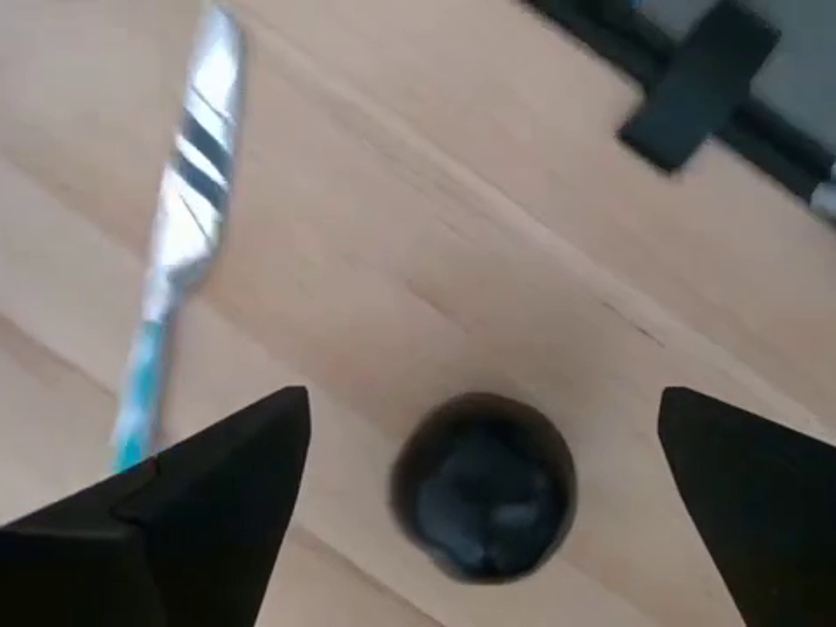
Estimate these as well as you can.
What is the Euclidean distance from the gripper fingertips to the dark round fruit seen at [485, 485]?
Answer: ~0.053 m
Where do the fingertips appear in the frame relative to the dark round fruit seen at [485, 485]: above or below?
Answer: above
